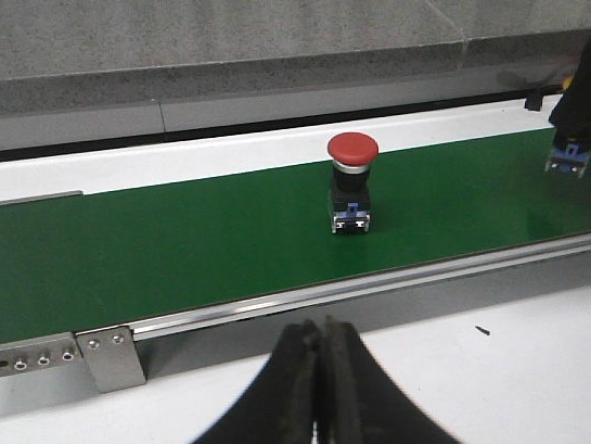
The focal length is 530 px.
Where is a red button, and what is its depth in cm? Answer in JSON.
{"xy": [354, 149], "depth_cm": 38.0}
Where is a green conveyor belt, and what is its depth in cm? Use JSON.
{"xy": [81, 263], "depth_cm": 39.6}
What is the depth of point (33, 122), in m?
0.583
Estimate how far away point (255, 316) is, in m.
0.384
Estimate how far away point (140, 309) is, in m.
0.364
